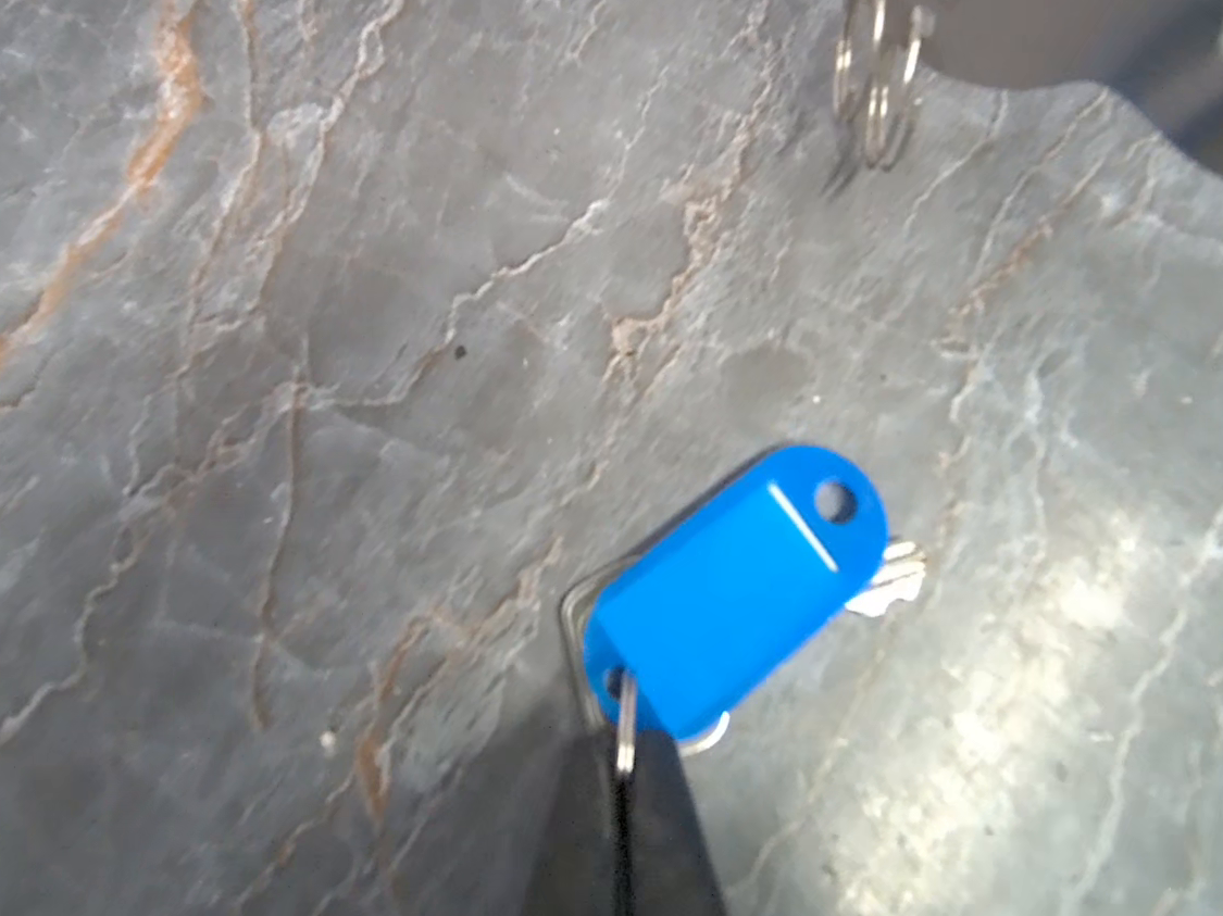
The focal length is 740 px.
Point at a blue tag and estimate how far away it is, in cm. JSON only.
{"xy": [770, 556], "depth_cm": 10.5}
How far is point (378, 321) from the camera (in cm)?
12.0
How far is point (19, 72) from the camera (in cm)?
13.5
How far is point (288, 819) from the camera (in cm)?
10.0
